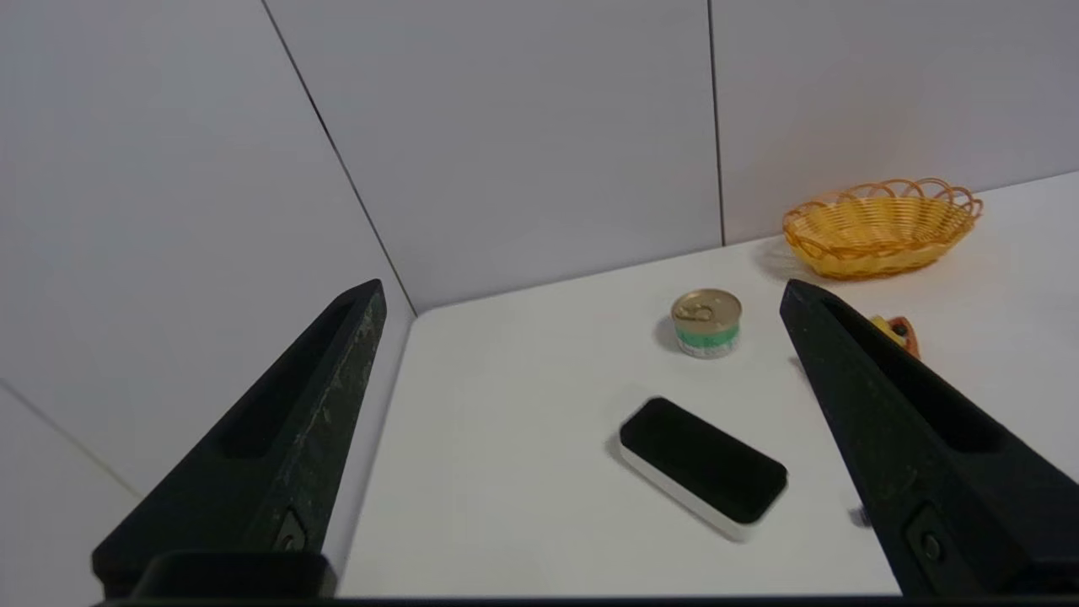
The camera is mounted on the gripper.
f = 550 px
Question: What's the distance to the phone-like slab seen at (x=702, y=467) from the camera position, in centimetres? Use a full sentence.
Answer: From where the picture was taken, the phone-like slab seen at (x=702, y=467) is about 39.3 centimetres away.

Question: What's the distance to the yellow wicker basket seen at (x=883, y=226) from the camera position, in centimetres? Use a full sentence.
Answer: From where the picture was taken, the yellow wicker basket seen at (x=883, y=226) is about 56.0 centimetres away.

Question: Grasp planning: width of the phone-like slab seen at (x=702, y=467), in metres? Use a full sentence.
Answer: For the phone-like slab seen at (x=702, y=467), the width is 0.063 metres.

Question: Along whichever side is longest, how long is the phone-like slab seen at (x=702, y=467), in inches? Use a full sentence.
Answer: Measured end to end, the phone-like slab seen at (x=702, y=467) is approximately 4.8 inches.

